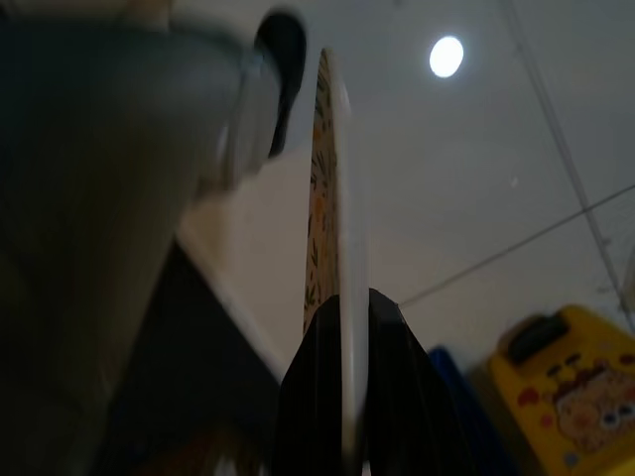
How distant is the spot at [511, 58] from the spot at [582, 356] in centimeters? Roughly is fine. Use a full sentence.
The real-world distance between the spot at [582, 356] and the spot at [511, 58] is approximately 44cm.
What's the distance between the spot at [478, 352] and the spot at [431, 272] in centimeters? Roughly is fine. Use a full sentence.
The actual distance between the spot at [478, 352] and the spot at [431, 272] is close to 17cm.
Distance of the spot at [344, 296] from the lens in centimeters? Roughly is fine. Use a full sentence.
The camera is separated from the spot at [344, 296] by 8cm.
Find the distance between the spot at [558, 310] and the spot at [344, 296]. Report lengths in centimeters. Roughly is fine. Use a full sentence.
The estimated distance from the spot at [344, 296] to the spot at [558, 310] is 72cm.
